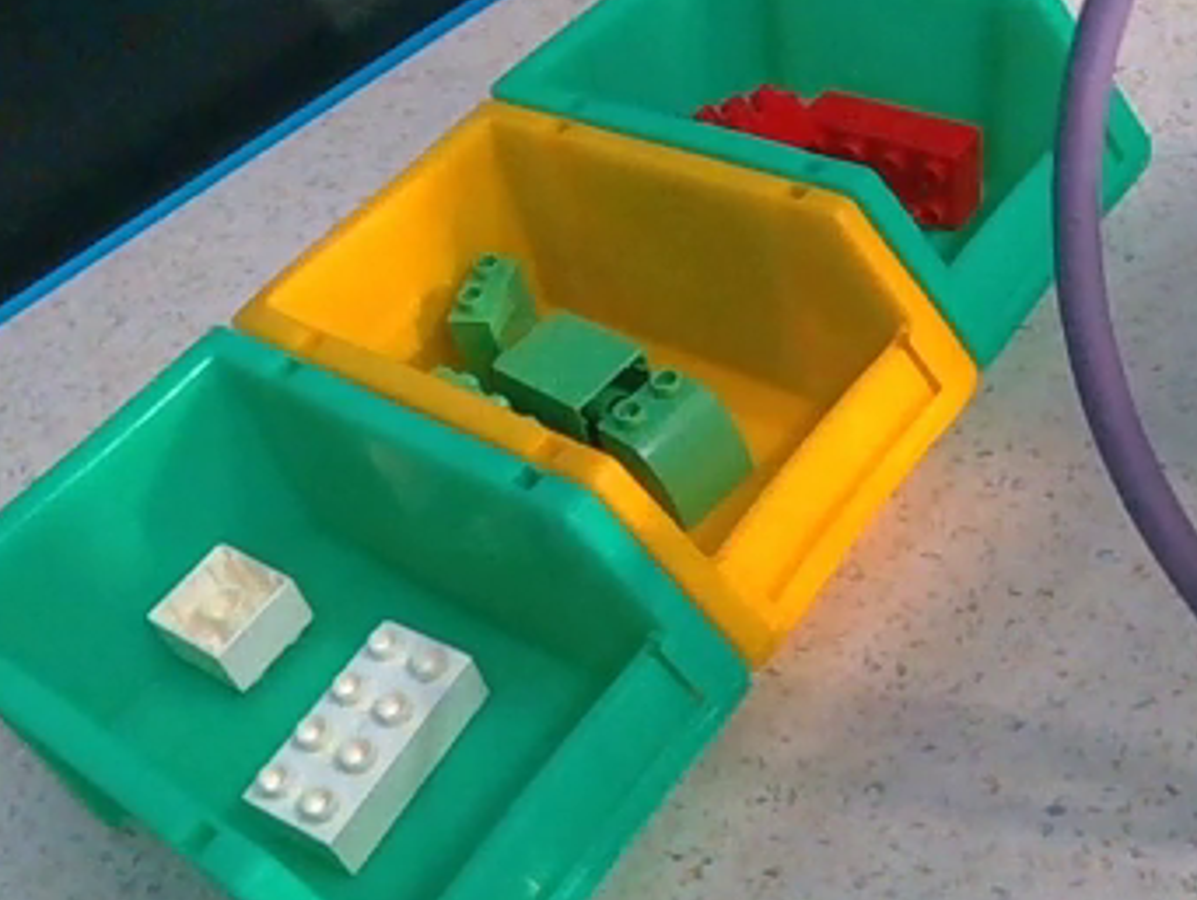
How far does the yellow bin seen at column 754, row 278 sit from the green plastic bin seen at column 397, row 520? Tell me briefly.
Just about 130 mm.
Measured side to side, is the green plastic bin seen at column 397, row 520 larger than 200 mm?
No
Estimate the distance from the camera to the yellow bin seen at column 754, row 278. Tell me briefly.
Approximately 416 mm.
